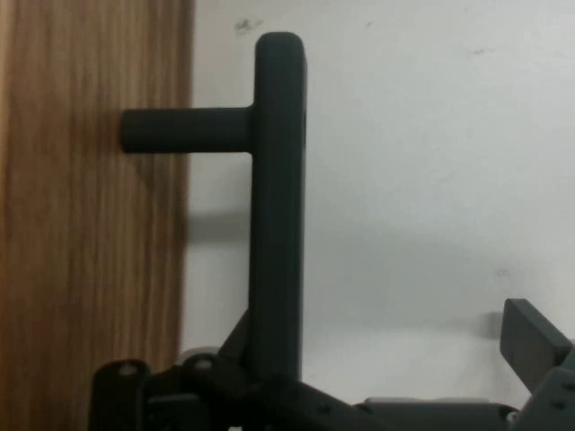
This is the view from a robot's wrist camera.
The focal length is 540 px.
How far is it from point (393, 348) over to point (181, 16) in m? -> 0.163
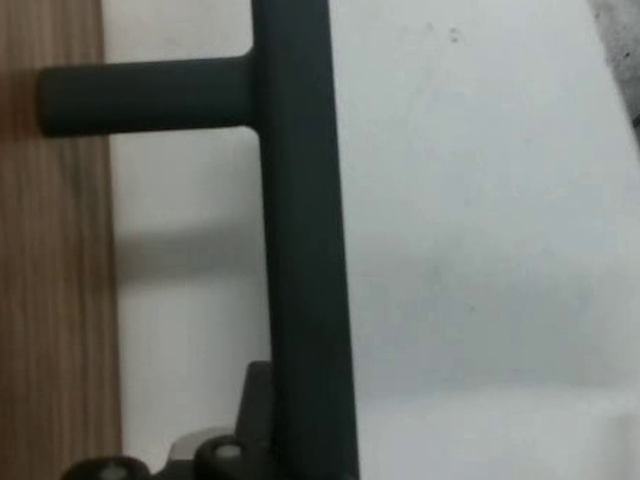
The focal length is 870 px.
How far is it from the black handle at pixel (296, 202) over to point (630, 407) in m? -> 0.136
